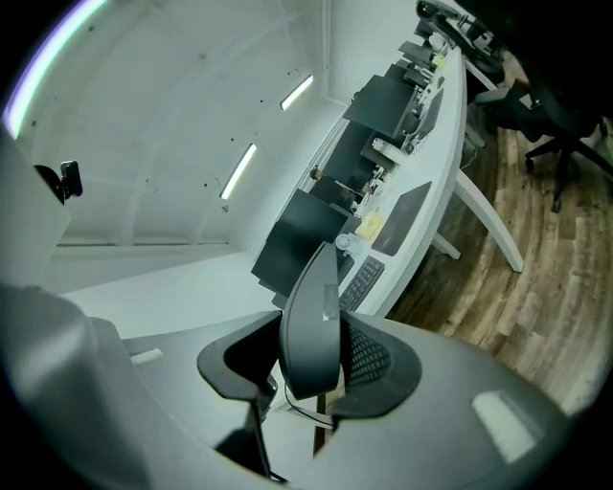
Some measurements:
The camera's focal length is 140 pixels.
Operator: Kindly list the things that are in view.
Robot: Monitors, keyboard, white desk, office chair, ceiling lights, gripper, wooden floor
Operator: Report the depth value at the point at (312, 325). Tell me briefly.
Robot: Estimated at 0.08 meters.
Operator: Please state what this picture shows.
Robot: The picture shows a tilted, wide-angle view of an office with a long white desk holding monitors and keyboards, with a dark gripper in the foreground.
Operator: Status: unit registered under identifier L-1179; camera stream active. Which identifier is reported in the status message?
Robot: The reported identifier is L-1179.
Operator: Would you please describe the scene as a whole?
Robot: A fisheye camera gives a tilted view of a room with white walls, a pale ceiling with bright strip lights and a wood-patterned floor. A long white desk carries a row of dark monitors, a keyboard and assorted small items, with a black wheeled chair beside it. A dark gripper and smooth grey surfaces occupy the lower part of the view.
